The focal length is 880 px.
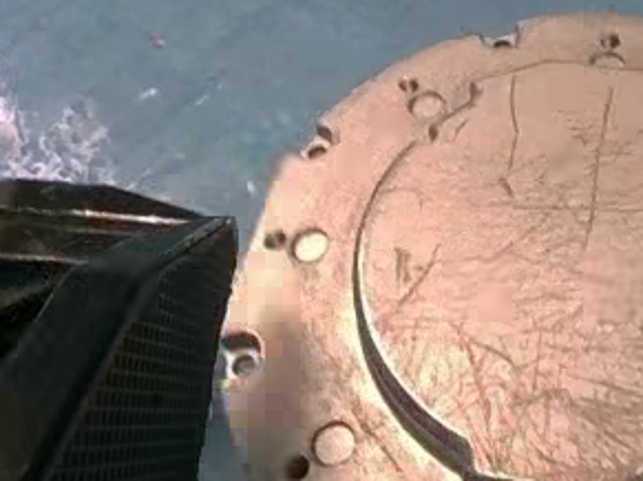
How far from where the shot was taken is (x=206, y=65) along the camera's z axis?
0.221 meters

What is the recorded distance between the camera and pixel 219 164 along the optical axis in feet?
0.664

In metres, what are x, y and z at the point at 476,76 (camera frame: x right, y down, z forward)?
(0.022, -0.024, 0.124)

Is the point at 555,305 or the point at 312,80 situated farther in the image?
the point at 312,80

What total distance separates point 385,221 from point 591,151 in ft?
0.090

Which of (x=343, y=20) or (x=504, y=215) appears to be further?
(x=343, y=20)

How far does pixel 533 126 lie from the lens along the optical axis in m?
0.110

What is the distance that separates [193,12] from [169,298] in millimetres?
163

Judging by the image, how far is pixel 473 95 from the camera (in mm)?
116

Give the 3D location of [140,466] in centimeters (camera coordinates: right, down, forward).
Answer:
(-1.5, 1.9, 7.9)

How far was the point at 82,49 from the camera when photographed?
0.239 metres

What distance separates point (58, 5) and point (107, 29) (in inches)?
0.93

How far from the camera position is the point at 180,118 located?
0.214 meters

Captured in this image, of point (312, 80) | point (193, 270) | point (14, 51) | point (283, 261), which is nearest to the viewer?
point (193, 270)

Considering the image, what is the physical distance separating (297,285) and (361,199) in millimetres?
14

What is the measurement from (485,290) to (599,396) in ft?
0.057

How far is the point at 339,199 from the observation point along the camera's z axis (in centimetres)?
11.7

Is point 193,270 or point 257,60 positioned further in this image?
point 257,60

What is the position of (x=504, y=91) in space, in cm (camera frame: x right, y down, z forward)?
(2.5, -2.0, 11.4)

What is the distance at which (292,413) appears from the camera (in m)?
0.106

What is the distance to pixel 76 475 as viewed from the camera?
69 mm

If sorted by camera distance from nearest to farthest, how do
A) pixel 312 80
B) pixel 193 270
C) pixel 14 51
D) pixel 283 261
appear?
pixel 193 270 < pixel 283 261 < pixel 312 80 < pixel 14 51
